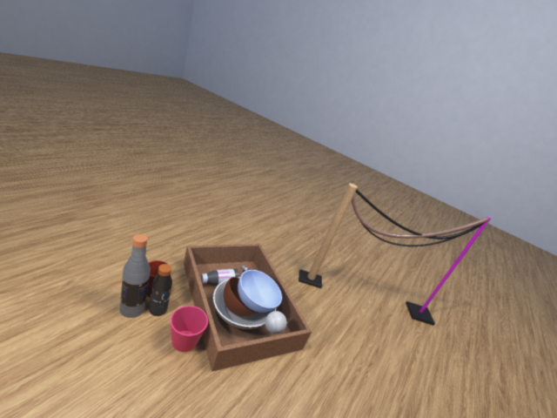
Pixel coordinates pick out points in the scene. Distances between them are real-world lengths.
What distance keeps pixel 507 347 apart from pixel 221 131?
2.147 metres

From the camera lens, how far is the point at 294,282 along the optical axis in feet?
3.546

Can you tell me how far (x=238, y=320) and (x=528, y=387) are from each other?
0.968m

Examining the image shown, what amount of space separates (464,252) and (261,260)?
0.676 metres

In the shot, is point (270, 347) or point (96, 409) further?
point (270, 347)

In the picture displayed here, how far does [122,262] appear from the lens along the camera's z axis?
920 mm

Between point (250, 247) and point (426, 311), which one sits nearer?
point (250, 247)

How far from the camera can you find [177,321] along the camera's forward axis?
2.472 ft

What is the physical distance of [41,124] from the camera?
5.110 feet

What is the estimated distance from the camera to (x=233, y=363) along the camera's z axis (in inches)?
28.84

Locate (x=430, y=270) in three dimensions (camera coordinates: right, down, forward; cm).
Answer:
(73.4, 29.6, 146.1)

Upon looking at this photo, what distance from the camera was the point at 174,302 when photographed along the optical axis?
0.850 m

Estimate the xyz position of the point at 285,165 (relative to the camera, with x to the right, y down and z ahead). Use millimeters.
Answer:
(47, -315, 2169)

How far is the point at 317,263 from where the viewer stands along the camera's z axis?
1066 mm

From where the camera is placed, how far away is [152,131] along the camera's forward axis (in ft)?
6.392

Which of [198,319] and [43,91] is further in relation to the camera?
[43,91]

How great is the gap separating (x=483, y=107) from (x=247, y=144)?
1800 millimetres
